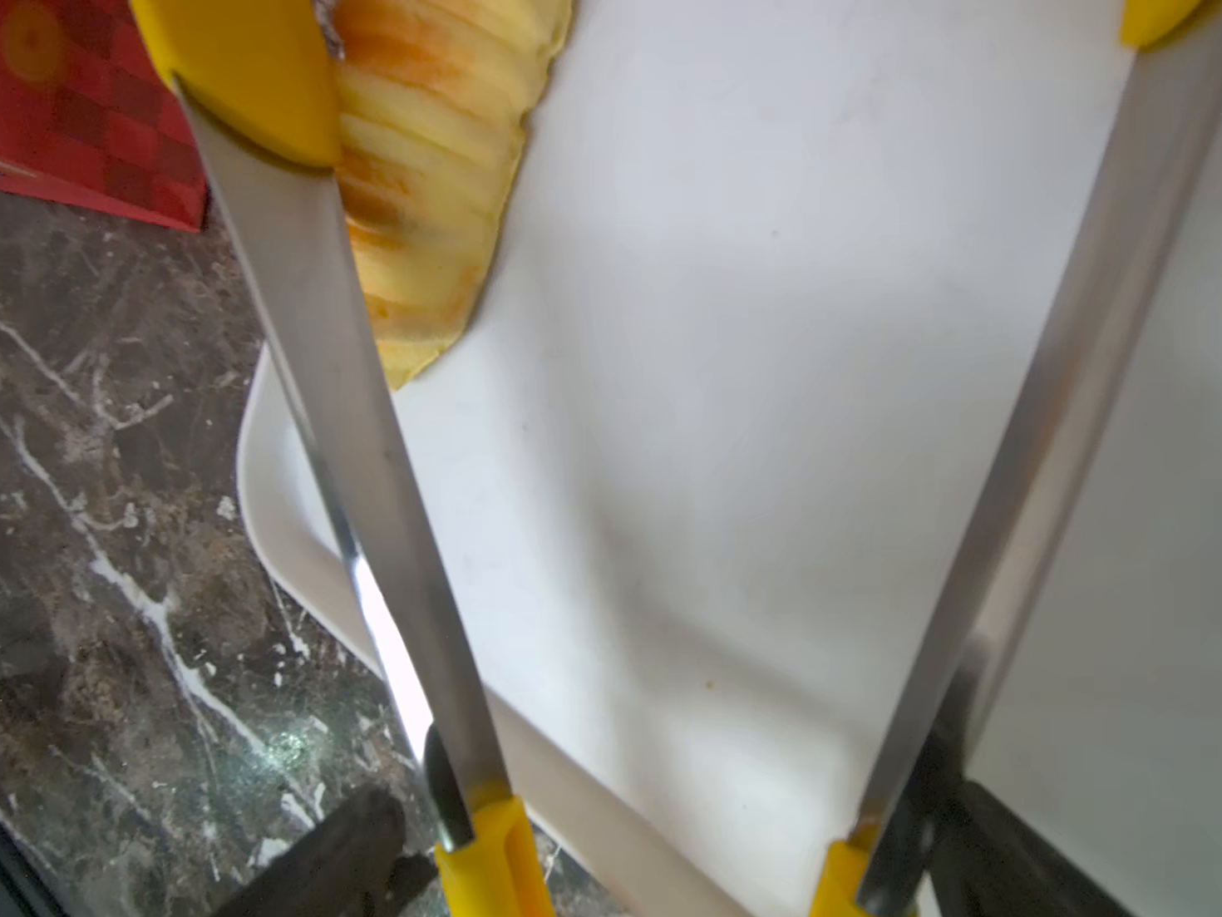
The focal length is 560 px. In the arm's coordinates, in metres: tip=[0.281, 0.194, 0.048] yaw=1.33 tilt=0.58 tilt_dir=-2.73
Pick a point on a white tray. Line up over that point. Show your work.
White tray: at (704, 424)
Where the gripper would land: (725, 734)
Gap right in the image ≈ -0.005 m
Gap up in the image ≈ 0.065 m
Image right, in the arm's axes = (cos(yaw), sin(yaw)) = (cos(1.33), sin(1.33)) = (0.238, 0.971)
Image up, in the arm's axes = (-sin(yaw), cos(yaw)) = (-0.971, 0.238)
Move = gap right · image right + gap up · image up = -0.005 · (0.238, 0.971) + 0.065 · (-0.971, 0.238) = (-0.064, 0.011) m
New position = tip + move = (0.281, 0.194) + (-0.064, 0.011) = (0.217, 0.205) m
Length of the move = √((-0.064)² + 0.011²) = 0.065 m
Lined up before moving (within 0.02 m)? 0.065 ≥ 0.02, so no
